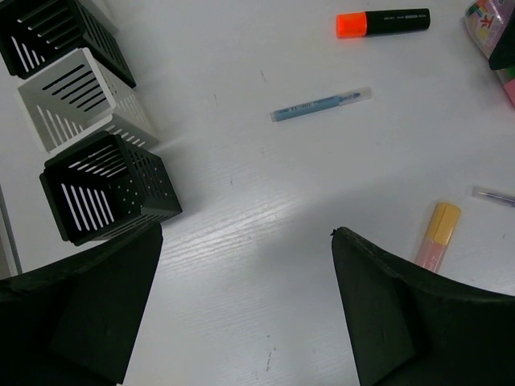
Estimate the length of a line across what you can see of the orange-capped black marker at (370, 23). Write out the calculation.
Physical span ≈ 10.5 cm
Endpoints: (336, 26), (429, 18)
Apparent span = √((429 - 336)² + (26 - 18)²) = 93 px
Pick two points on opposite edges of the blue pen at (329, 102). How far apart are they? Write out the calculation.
Physical span ≈ 12.1 cm
Endpoints: (270, 118), (371, 92)
Apparent span = √((371 - 270)² + (118 - 92)²) = 104 px
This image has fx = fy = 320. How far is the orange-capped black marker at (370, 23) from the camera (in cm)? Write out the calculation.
Distance = focal length × physical span / apparent span = 320 × 10.5 / 93 = 36.1 cm
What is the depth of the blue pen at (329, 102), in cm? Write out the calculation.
Distance = focal length × physical span / apparent span = 320 × 12.1 / 104 = 37.2 cm
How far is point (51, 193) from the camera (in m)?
0.283
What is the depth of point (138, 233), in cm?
12.7
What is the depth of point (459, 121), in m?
0.355
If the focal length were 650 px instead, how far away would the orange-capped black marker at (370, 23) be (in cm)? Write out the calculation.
Distance = focal length × physical span / apparent span = 650 × 10.5 / 93 = 73.4 cm
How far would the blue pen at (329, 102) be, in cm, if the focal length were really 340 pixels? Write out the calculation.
Distance = focal length × physical span / apparent span = 340 × 12.1 / 104 = 39.6 cm
